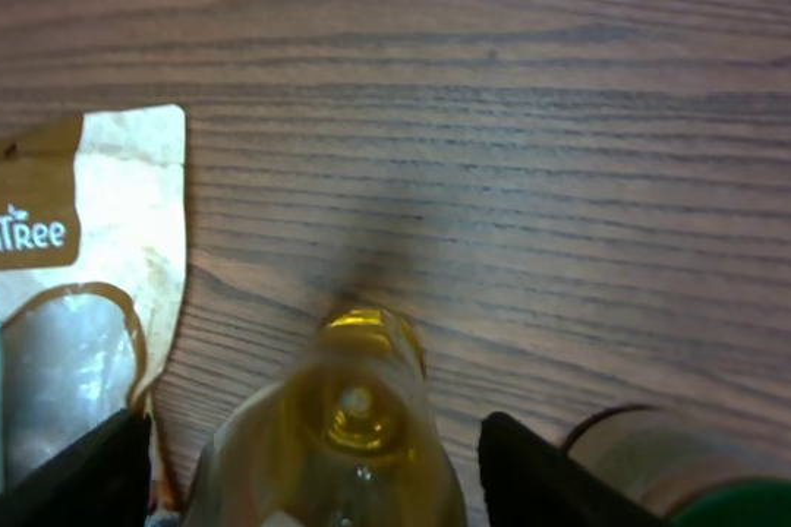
You point straight at the brown-and-cream snack pouch at (24,227) after moving 12 centimetres to the left and 0 centimetres up.
The brown-and-cream snack pouch at (24,227) has a depth from the camera of 19 centimetres.
